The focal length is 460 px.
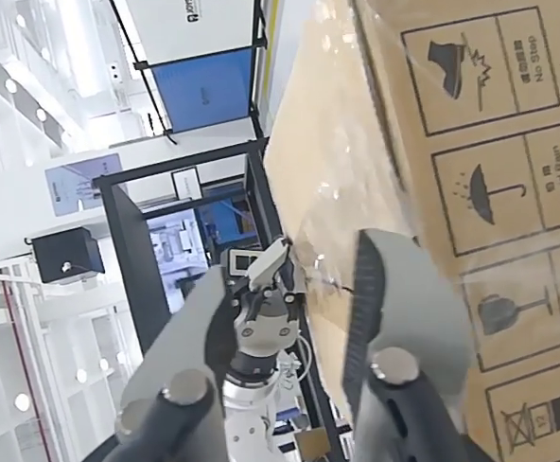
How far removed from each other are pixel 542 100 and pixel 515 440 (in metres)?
0.120

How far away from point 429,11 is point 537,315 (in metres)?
0.112

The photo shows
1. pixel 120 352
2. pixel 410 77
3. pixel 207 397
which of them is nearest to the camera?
pixel 207 397

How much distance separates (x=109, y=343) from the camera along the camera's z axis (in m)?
5.503

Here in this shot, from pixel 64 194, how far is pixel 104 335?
7.271 ft

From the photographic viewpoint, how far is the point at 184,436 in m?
0.075

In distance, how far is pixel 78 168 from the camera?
13.337 ft

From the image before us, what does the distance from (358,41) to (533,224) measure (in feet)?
0.287

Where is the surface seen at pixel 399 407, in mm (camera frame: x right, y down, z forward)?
(20, 31, 75)

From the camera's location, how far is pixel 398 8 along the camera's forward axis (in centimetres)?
15.0

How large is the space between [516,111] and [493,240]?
0.046 m

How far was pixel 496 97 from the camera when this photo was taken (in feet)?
0.501

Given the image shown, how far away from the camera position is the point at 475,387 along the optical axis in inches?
5.99

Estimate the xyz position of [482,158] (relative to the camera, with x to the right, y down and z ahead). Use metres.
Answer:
(0.068, -0.023, 0.152)

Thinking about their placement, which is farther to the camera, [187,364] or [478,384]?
[478,384]

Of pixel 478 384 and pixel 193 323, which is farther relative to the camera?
pixel 478 384

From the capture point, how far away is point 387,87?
0.150 m

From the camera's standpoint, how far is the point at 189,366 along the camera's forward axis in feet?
0.298

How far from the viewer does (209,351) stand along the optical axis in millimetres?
99

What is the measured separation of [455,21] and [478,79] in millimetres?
21

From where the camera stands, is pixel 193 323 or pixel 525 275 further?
pixel 525 275

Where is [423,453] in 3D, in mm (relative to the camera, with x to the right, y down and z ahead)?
(22, 35, 68)

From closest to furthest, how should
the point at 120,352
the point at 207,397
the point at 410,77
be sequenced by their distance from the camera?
the point at 207,397, the point at 410,77, the point at 120,352
